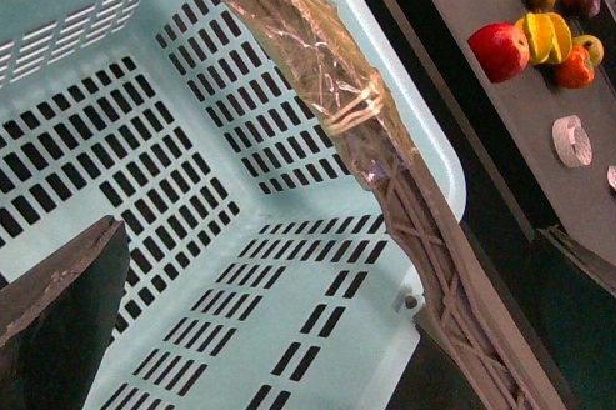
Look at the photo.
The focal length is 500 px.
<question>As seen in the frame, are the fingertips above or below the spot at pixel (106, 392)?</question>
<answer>Above</answer>
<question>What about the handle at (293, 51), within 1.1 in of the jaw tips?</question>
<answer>No</answer>
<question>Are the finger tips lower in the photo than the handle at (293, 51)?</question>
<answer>Yes</answer>
